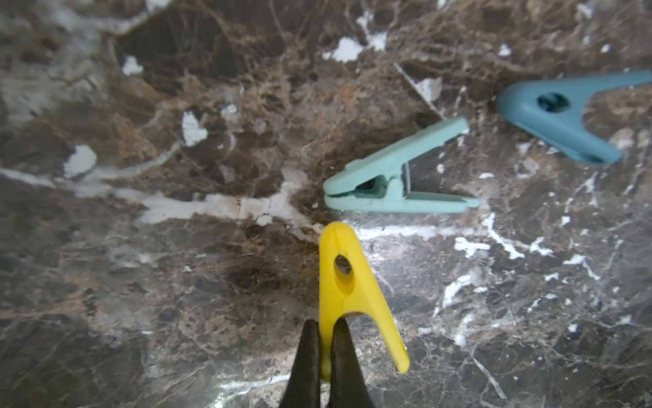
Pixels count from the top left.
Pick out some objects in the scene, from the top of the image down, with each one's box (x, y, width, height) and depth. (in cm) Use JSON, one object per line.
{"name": "teal blue plastic clip", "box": [496, 70, 156, 94], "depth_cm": 9.2}
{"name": "teal blue plastic clip", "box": [323, 117, 158, 96], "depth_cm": 9.2}

